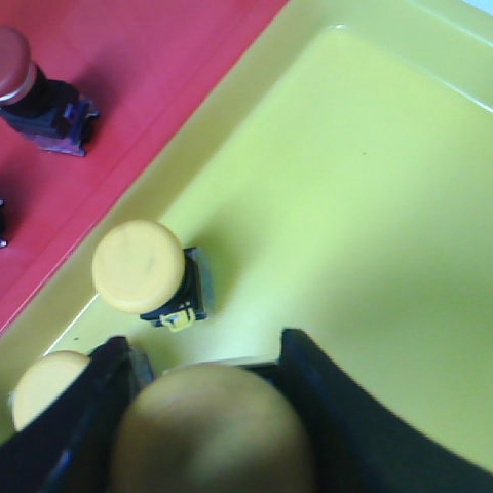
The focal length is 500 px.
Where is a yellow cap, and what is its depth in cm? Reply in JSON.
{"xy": [139, 261], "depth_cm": 19.9}
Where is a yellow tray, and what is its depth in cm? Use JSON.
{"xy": [349, 182], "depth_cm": 26.2}
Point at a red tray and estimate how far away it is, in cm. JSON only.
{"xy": [148, 59], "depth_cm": 30.8}
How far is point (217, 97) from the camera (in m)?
0.27
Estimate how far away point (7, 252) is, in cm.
30.0
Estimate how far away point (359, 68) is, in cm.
27.7
